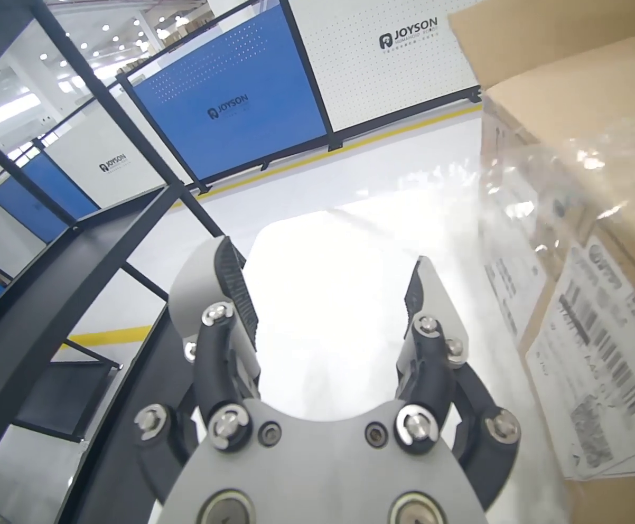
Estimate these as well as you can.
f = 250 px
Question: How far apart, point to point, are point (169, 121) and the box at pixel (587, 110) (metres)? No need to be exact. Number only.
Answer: 2.8

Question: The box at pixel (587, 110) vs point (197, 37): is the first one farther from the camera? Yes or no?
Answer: no

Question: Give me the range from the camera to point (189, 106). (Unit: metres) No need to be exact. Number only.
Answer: 2.1

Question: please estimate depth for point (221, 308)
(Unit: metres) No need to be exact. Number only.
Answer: 0.1

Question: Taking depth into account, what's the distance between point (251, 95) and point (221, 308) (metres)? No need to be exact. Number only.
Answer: 2.4

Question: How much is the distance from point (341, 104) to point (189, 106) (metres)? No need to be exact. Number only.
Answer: 1.3

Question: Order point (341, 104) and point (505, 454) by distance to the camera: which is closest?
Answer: point (505, 454)

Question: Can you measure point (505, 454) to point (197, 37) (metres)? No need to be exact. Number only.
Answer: 2.6

